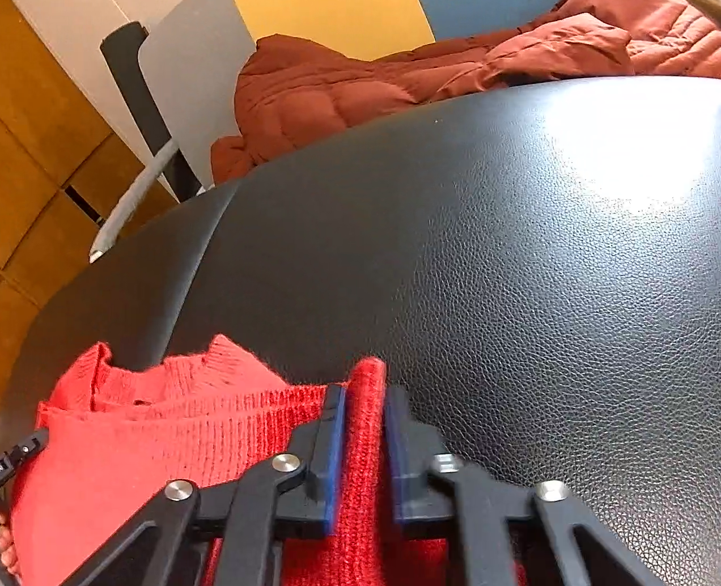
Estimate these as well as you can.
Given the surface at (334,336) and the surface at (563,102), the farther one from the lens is the surface at (563,102).
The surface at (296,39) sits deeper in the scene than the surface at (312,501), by 45.5 cm.
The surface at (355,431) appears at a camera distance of 10.4 cm.
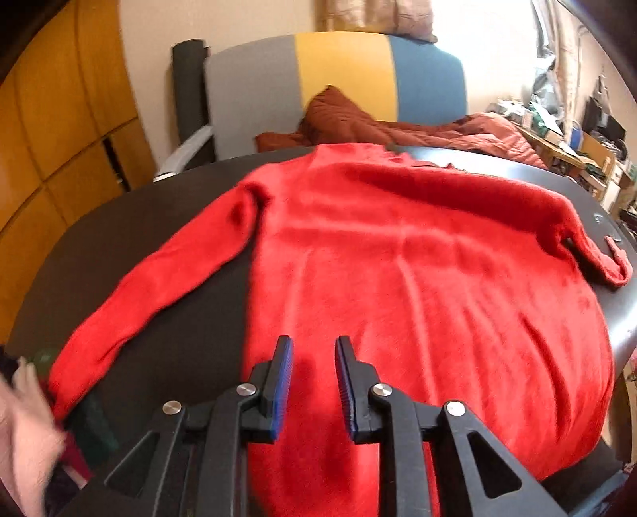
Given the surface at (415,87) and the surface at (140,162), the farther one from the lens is the surface at (140,162).
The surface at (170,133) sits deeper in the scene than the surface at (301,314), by 82.3 cm.
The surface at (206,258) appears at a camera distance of 24.4 cm.
